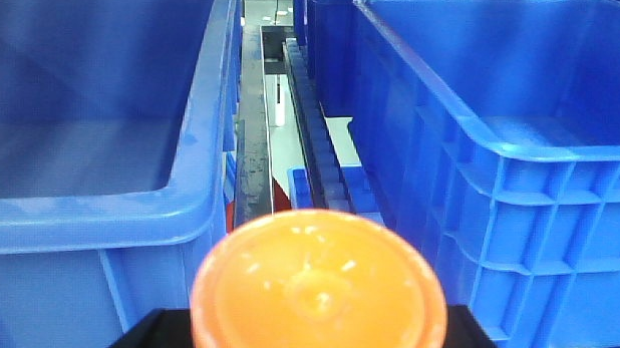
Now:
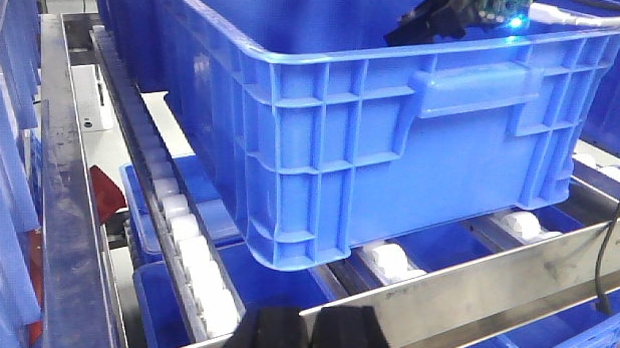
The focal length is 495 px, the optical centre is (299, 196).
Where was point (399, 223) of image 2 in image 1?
[615, 334]
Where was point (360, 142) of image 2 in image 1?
[590, 247]
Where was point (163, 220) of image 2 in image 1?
hidden
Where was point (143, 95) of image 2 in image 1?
[327, 118]
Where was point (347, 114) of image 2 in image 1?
[579, 214]
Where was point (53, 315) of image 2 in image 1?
out of view
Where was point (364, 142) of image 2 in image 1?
[594, 246]
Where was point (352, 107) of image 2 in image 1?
[589, 209]
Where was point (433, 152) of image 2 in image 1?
out of view
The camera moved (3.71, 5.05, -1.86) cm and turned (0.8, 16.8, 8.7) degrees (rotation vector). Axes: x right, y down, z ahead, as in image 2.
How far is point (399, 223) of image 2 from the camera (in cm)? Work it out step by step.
In image 1: (615, 334)
Lens distortion: small
Corrected for the turn = (615, 334) rotated by (-0.8, -16.8, -8.7) degrees = (454, 290)
Disparity in y = 290 - 223 = 67 px
Pixels from centre = 290 - 196 = 94 px
Depth = (focal length * move down - pixels from centre * move ahead) / disparity = (495 * 5.05 - 94 * (-1.86)) / 67 = (2499.75 - (-174.84)) / 67 = 2674.59 / 67 = 39.9 cm
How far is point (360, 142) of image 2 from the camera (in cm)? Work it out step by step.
In image 1: (590, 247)
Lens distortion: small
Corrected for the turn = (590, 247) rotated by (-0.8, -16.8, -8.7) degrees = (424, 218)
Disparity in y = 218 - 142 = 76 px
Pixels from centre = 218 - 196 = 22 px
Depth = (focal length * move down - pixels from centre * move ahead) / disparity = (495 * 5.05 - 22 * (-1.86)) / 76 = (2499.75 - (-40.92)) / 76 = 2540.67 / 76 = 33.4 cm
